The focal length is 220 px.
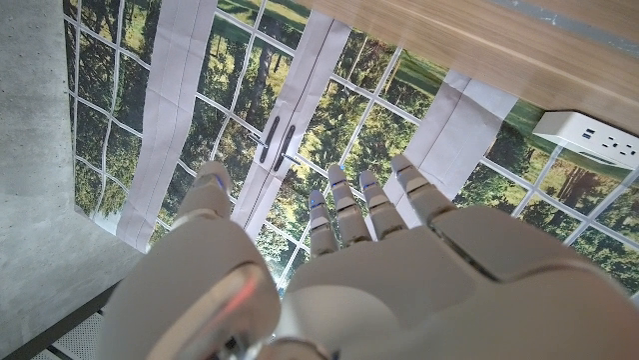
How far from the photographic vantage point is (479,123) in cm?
48.2

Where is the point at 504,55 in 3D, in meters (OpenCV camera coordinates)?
(0.279, -0.175, 0.326)

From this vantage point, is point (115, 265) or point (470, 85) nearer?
point (470, 85)

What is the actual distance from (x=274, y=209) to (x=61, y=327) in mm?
1393

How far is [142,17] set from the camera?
0.606 m

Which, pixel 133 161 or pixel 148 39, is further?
pixel 133 161

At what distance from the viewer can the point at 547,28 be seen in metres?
0.237

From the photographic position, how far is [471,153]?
0.492 metres

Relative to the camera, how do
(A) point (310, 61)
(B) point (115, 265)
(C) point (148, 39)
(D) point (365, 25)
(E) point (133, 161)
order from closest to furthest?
(D) point (365, 25) < (A) point (310, 61) < (C) point (148, 39) < (E) point (133, 161) < (B) point (115, 265)

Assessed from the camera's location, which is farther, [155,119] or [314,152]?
[155,119]

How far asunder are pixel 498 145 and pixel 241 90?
2.042ft

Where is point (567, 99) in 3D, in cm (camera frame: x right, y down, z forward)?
(41.8, -13.0, 36.6)

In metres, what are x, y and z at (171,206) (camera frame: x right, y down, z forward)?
(-0.452, 0.061, 0.699)

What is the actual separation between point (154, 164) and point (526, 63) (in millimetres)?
913

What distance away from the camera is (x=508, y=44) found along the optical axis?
295mm

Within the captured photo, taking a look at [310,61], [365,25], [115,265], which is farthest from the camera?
[115,265]

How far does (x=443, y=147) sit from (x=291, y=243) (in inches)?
17.27

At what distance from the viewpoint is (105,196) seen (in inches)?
31.53

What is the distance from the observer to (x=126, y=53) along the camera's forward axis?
643 millimetres

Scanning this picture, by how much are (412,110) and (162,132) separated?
2.342 feet

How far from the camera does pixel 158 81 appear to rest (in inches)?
25.10

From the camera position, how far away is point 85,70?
2.276 ft

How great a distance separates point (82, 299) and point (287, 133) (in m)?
1.500
